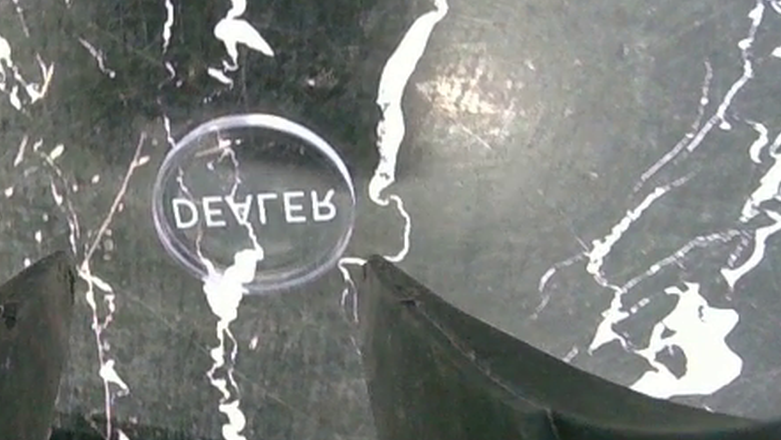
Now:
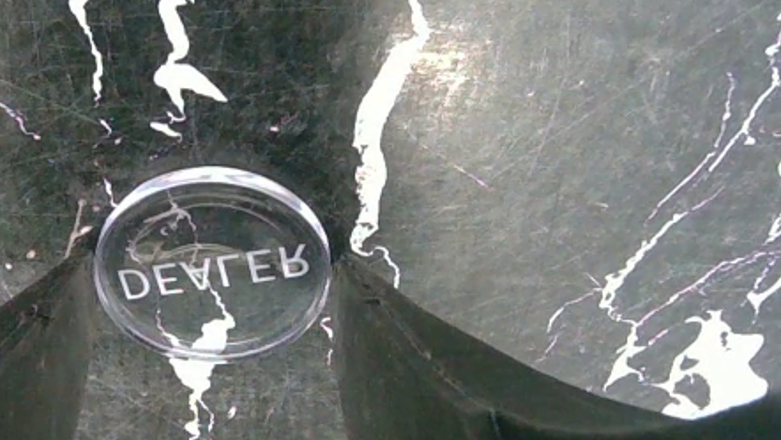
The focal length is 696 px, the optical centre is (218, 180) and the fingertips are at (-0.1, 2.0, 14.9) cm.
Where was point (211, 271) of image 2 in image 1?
[252, 208]
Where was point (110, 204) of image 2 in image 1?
[167, 138]
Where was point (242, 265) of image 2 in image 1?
[279, 205]
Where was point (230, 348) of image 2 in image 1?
[258, 281]
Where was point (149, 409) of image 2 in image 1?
[181, 332]
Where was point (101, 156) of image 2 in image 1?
[163, 95]
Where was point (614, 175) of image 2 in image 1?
[603, 148]
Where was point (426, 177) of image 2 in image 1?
[438, 135]
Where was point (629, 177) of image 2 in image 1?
[617, 150]
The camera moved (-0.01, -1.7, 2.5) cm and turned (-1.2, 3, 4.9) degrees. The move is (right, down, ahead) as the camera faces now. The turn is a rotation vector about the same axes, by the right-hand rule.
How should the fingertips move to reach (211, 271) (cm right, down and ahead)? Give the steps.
Match in image 1: (252, 208)
Lens distortion: small
Corrected for the turn = (252, 208) rotated by (1.2, -3, -4.9) degrees = (217, 192)
Shift in y = 192 - 271 = -79 px
Pixels from centre = 192 - 180 = 12 px
Depth = (focal length * move down - pixels from centre * move ahead) / shift = (696 * (-1.7) - 12 * 2.5) / (-79) = (-1183.2 - 30) / (-79) = -1213.2 / (-79) = 15.4 cm
Right of the camera = (x - centre x) * depth / focal length = (211 - 218) * 15.4 / 696 = -0.2 cm
Down from the camera = (y - centre y) * depth / focal length = (271 - 180) * 15.4 / 696 = 2.0 cm
From the fingertips = (right, down, depth) - fingertips = (-0.2, 2.0, 15.4) - (-0.1, 2.0, 14.9) = (-0.1, 0.0, 0.5) cm
Would closing now pinch that exact spot? yes
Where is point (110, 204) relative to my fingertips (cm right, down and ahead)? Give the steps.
Match in image 1: (167, 138)
Lens distortion: small
Corrected for the turn = (167, 138) rotated by (1.2, -3, -4.9) degrees = (126, 129)
Shift in y = 129 - 204 = -75 px
Pixels from centre = 129 - 180 = -51 px
Depth = (focal length * move down - pixels from centre * move ahead) / shift = (696 * (-1.7) - (-51) * 2.5) / (-75) = (-1183.2 - (-127.5)) / (-75) = -1055.7 / (-75) = 14.1 cm
Right of the camera = (x - centre x) * depth / focal length = (110 - 218) * 14.1 / 696 = -2.2 cm
Down from the camera = (y - centre y) * depth / focal length = (204 - 180) * 14.1 / 696 = 0.5 cm
From the fingertips = (right, down, depth) - fingertips = (-2.2, 0.5, 14.1) - (-0.1, 2.0, 14.9) = (-2.1, -1.5, -0.8) cm
Would closing now pinch that exact spot? maybe
